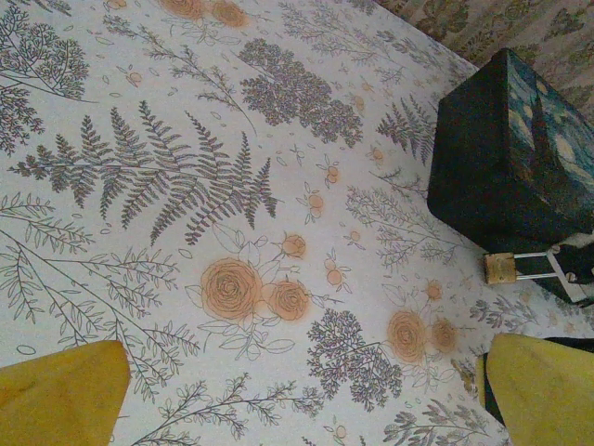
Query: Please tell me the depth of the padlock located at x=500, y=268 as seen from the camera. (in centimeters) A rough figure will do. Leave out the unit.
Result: 34
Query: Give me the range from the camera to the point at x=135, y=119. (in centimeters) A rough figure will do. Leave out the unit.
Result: 24
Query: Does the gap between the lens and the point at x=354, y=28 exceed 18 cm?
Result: yes
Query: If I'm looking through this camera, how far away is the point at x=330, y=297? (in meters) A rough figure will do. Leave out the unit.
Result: 0.26
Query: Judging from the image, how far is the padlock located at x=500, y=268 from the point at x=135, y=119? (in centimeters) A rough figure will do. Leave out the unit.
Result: 34
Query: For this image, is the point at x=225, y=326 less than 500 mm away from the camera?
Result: yes
